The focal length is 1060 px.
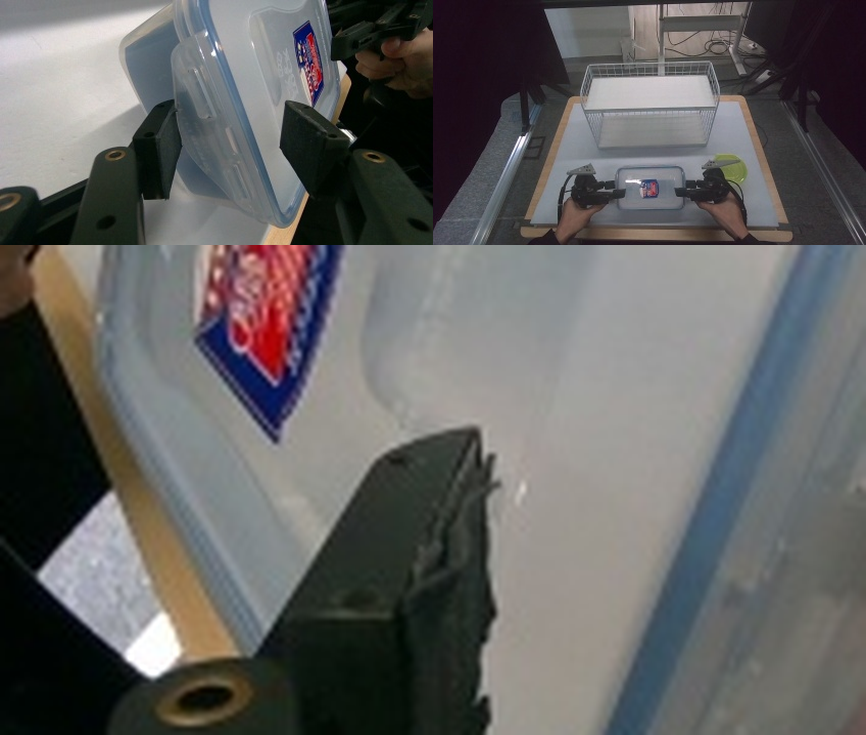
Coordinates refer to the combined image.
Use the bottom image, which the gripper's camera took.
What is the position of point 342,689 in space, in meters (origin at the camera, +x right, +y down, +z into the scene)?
(-0.006, 0.013, 0.072)

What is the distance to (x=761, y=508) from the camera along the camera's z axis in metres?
0.076

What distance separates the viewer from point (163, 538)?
314 millimetres

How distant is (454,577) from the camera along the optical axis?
0.078 meters

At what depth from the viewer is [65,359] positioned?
16.22 inches

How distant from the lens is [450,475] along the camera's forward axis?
0.287 feet

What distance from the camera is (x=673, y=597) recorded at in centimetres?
8.0

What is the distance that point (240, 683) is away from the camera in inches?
2.71

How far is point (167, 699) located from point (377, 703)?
13mm

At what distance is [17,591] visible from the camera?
483mm

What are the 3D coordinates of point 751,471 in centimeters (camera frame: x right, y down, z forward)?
(2.3, -0.1, 7.5)

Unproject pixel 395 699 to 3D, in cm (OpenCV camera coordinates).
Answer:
(-0.2, 1.4, 7.2)

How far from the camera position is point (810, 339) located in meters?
0.072
